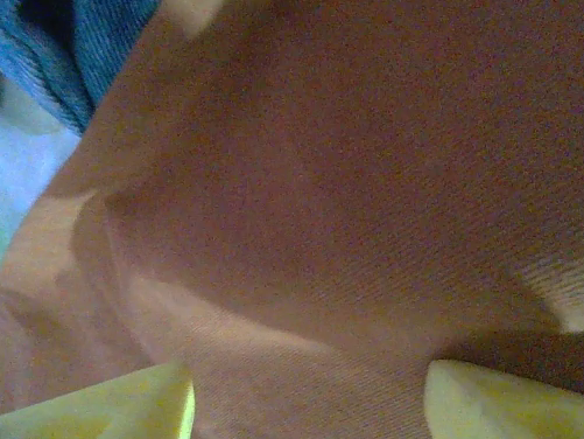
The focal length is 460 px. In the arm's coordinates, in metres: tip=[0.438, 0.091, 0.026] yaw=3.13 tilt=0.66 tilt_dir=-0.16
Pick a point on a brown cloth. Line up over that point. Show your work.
Brown cloth: at (379, 155)
Going straight down, the gripper lands at: (352, 345)
Error right in the image ≈ 0.004 m
Error up in the image ≈ 0.045 m
Image right, in the arm's axes = (cos(yaw), sin(yaw)) = (cos(3.13), sin(3.13)) = (-1.000, 0.012)
Image up, in the arm's axes = (-sin(yaw), cos(yaw)) = (-0.012, -1.000)
Move = error right × image right + error up × image up = 0.004 × (-1.000, 0.012) + 0.045 × (-0.012, -1.000) = (-0.005, -0.045) m
Target = tip + move = (0.438, 0.091) + (-0.005, -0.045) = (0.433, 0.046) m
Distance to move = √((-0.005)² + (-0.045)²) = 0.045 m
Lined up to begin with (within 0.02 m)? 0.045 ≥ 0.02, so no
